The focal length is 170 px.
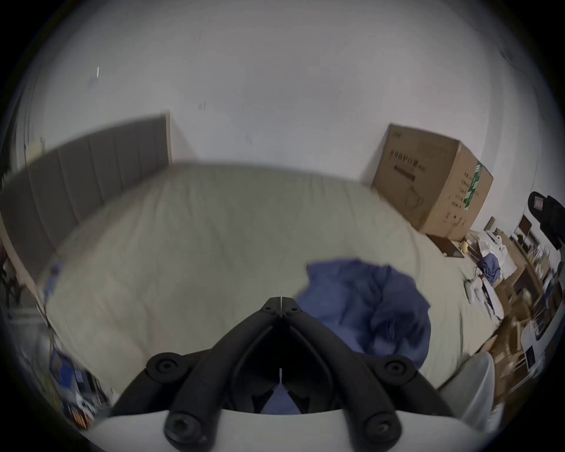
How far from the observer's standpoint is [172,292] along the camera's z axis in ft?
0.87

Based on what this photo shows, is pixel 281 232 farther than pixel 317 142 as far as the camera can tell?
No

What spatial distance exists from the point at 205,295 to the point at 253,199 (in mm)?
416

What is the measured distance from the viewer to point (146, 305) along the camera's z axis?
22.5cm

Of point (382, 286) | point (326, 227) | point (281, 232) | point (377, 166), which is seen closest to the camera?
point (382, 286)

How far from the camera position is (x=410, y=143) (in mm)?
697

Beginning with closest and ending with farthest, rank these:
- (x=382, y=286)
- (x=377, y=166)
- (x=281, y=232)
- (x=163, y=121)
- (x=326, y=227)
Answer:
(x=382, y=286), (x=281, y=232), (x=326, y=227), (x=163, y=121), (x=377, y=166)

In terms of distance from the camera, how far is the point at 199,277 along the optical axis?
31.0 cm

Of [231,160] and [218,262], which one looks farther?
[231,160]

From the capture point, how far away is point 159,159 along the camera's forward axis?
0.82m

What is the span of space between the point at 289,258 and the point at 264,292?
114 mm

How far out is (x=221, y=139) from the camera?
953mm

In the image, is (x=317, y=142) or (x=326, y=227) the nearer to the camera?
(x=326, y=227)

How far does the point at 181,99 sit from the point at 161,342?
1.27 metres

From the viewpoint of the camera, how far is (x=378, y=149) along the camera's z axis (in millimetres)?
984

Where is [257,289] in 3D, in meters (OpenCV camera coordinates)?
(-0.050, 0.123, 0.314)

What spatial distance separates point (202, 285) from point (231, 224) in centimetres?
21.7

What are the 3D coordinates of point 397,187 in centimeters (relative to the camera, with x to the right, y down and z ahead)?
(68.8, -23.5, 83.6)

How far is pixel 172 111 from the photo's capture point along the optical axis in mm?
795

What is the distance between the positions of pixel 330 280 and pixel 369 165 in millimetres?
1042

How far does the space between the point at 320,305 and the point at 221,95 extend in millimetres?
1173

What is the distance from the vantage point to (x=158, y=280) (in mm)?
276

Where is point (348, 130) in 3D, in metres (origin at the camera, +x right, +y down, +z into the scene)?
(0.426, -0.630, 0.921)
